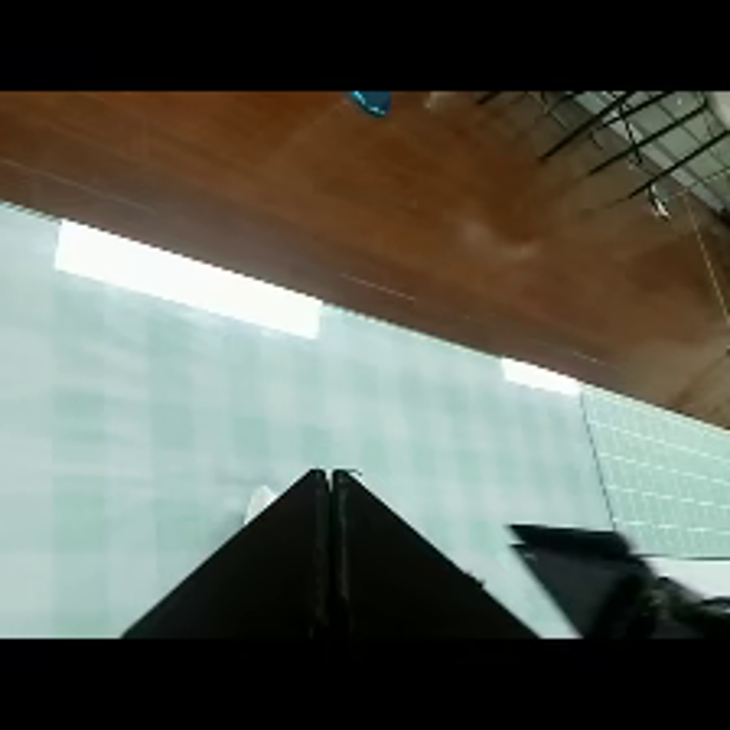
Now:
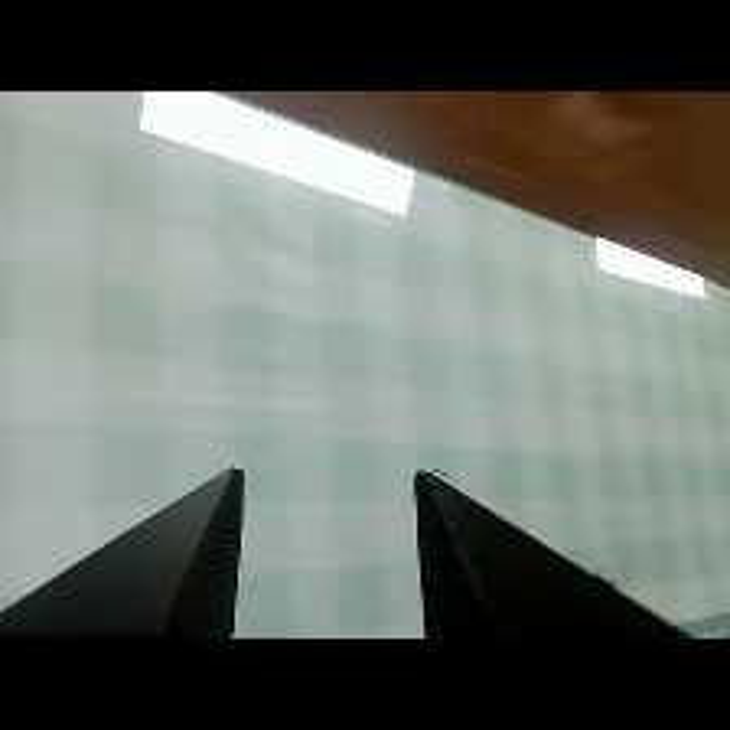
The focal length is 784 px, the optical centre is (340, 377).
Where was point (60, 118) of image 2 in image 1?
out of view
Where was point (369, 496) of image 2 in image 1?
[195, 550]
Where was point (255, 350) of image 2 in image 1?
[86, 425]
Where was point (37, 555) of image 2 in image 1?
out of view
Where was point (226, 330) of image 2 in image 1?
[58, 409]
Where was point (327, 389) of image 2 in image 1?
[154, 458]
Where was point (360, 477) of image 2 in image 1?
[186, 533]
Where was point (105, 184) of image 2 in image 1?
out of view
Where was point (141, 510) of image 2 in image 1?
out of view
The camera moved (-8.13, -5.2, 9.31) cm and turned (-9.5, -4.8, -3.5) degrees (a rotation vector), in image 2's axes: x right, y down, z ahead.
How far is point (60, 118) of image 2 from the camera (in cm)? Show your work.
Match in image 1: out of view, so can't triangulate
Depth by eye ≈ 42.5 cm
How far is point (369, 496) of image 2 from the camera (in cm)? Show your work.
Match in image 1: (195, 550)
Lens distortion: small
With the camera's turn undone = (195, 550) rotated by (9.5, 4.8, 3.5) degrees = (258, 409)
Disparity in x = 258 - 369 = -111 px
Pixels from centre = 258 - 340 = -82 px
Depth = (focal length * move right - pixels from centre * move ahead) / disparity = (784 * (-8.13) - (-82) * 9.31) / (-111) = (-6373.92 - (-763.42)) / (-111) = -5610.5 / (-111) = 50.5 cm
